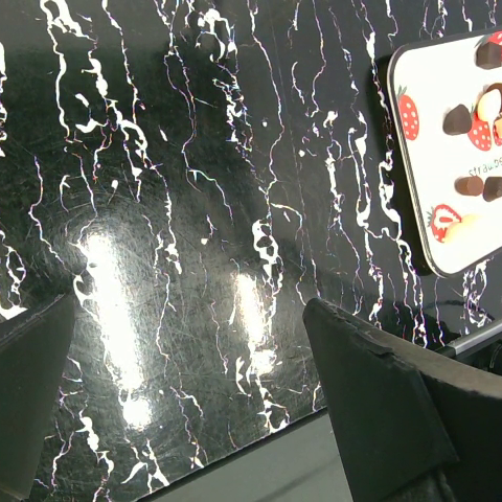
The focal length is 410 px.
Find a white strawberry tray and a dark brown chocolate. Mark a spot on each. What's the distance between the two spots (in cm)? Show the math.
White strawberry tray: at (436, 75), depth ≈ 47.0 cm
Dark brown chocolate: at (471, 185), depth ≈ 48.1 cm
Difference across the image ≈ 13.5 cm
Depth difference = 48.1 - 47.0 = 1.1 cm
Distance = √(difference across the image² + depth difference²) = √(13.5² + 1.1²) = 13.5 cm
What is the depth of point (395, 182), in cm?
45.3
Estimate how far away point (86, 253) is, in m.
0.32
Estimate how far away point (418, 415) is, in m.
0.08
